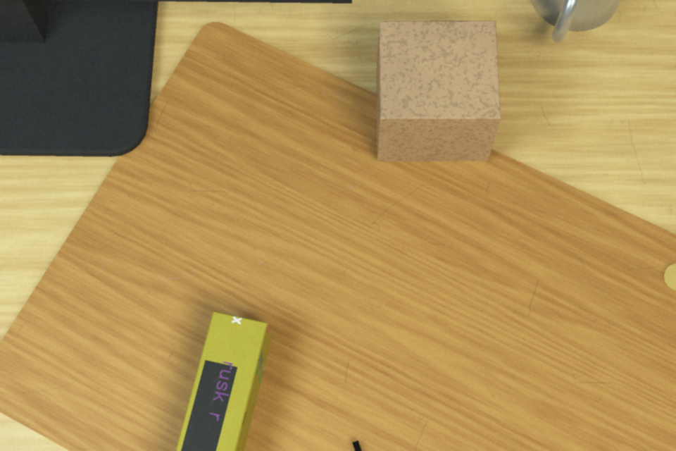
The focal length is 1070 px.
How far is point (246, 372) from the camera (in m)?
0.702
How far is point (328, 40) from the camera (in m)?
0.836
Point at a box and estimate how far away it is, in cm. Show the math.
Pixel: (437, 91)
Edge pixels: (439, 21), (439, 161)
Apparent size = 161 - 21 = 140 px
Real size ≈ 10.3 cm
Distance = focal length * real size / apparent size = 1070 * 10.3 / 140 = 78.7 cm
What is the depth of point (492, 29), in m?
0.749
